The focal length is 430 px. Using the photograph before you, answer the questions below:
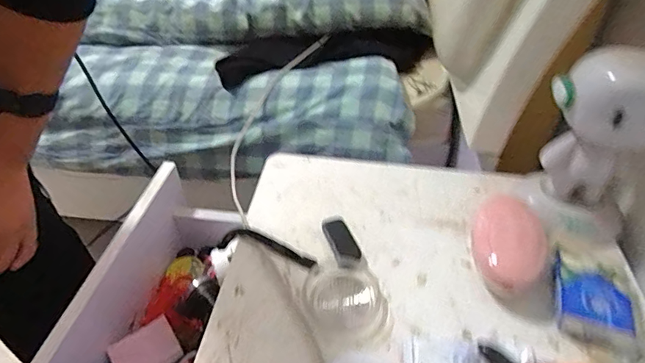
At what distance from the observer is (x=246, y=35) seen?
28.80 inches

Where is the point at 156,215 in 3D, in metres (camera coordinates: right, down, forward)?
(-0.236, 0.048, 0.617)

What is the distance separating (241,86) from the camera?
659 millimetres

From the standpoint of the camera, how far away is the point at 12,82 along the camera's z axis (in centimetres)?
36.7

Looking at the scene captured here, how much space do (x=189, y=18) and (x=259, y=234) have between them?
0.472 m

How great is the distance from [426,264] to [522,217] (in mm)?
102

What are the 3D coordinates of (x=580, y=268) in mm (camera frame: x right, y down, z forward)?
(234, 78, 404)

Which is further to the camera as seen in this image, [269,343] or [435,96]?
[435,96]

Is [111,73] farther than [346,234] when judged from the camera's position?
Yes

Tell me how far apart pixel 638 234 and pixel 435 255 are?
7.74 inches

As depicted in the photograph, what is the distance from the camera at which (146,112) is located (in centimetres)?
66.3

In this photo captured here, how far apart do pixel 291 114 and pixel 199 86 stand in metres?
0.154

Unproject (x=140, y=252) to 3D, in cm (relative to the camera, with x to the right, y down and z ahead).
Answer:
(-25.0, 9.6, 60.0)

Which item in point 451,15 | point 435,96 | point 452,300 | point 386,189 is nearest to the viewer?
point 452,300

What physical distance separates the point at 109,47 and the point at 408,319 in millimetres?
662

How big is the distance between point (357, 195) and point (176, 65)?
0.412 metres

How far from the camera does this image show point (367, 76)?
0.648 m

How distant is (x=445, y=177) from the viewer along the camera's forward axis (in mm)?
523

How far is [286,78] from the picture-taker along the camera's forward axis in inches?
26.04

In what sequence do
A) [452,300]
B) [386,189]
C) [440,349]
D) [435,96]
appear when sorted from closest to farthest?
1. [440,349]
2. [452,300]
3. [386,189]
4. [435,96]

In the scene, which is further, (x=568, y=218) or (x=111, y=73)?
(x=111, y=73)

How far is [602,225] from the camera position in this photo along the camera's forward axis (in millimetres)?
442

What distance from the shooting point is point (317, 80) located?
663 mm
